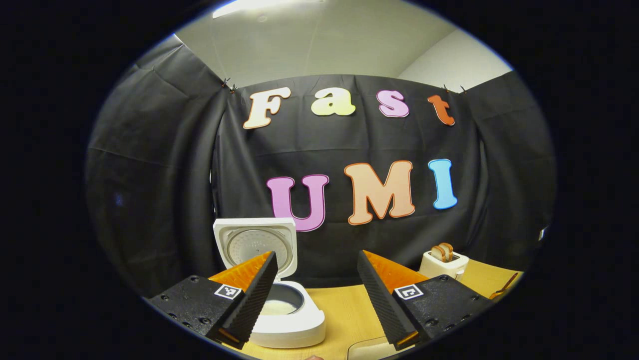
[request] What's the distance from my viewpoint to the spot at (417,139), in mm?
[reply] 659 mm
[request] Figure out whether the spot at (239,205) or the spot at (190,215) is nearer the camera.
[reply] The spot at (190,215)
[request] The spot at (337,114) is how far from the camera, in mm?
[reply] 736 mm
[request] Check whether the distance from the camera to the spot at (215,84) is below 500 mm. Yes or no?
[reply] No
[request] Tell me how far into the scene the spot at (432,93) sits, measured from the camera. Report lengths in mm.
[reply] 672 mm
